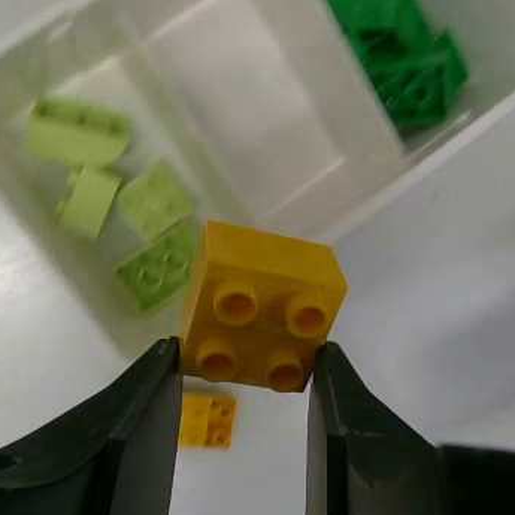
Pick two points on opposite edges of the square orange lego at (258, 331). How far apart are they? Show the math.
Physical size ≈ 3.6 cm
Opposite edges: (247, 384), (279, 236)
Apparent size = sqrt((279 - 247)^2 + (384 - 236)^2) = 151 px
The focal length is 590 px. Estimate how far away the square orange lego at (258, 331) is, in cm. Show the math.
Distance from the camera = focal length * physical size / apparent size = 590 * 3.6 / 151 = 14.1 cm
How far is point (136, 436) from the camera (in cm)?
8.6
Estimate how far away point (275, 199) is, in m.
0.35
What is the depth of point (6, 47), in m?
0.22
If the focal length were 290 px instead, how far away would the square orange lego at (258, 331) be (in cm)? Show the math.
Distance from the camera = focal length * physical size / apparent size = 290 * 3.6 / 151 = 6.9 cm
